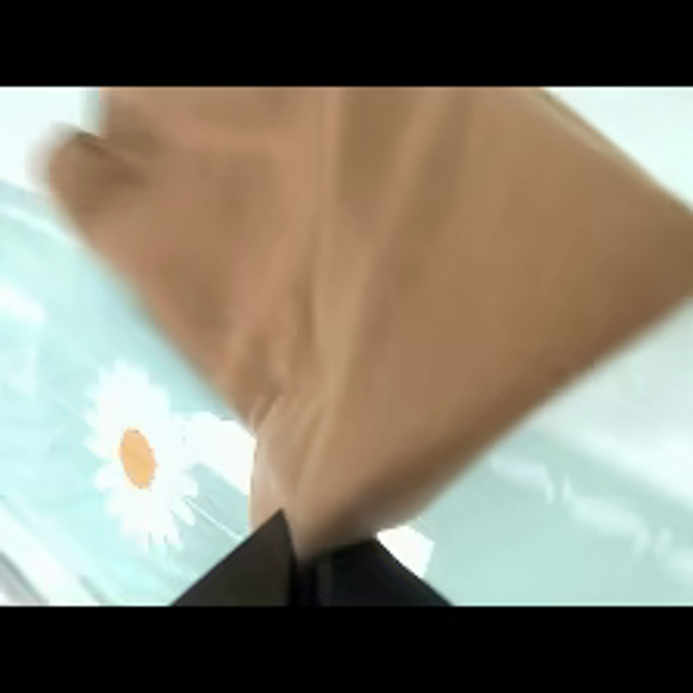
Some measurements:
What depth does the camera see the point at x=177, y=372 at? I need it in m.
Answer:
0.414m
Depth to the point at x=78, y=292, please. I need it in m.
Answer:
0.471m
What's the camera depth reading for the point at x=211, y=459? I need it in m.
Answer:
0.410m
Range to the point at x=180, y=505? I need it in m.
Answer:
0.440m
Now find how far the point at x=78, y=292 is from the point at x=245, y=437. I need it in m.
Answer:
0.171m
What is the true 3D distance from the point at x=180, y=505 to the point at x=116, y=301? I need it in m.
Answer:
0.134m
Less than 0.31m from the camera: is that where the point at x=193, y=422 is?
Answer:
no
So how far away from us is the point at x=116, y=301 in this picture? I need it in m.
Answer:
0.444m
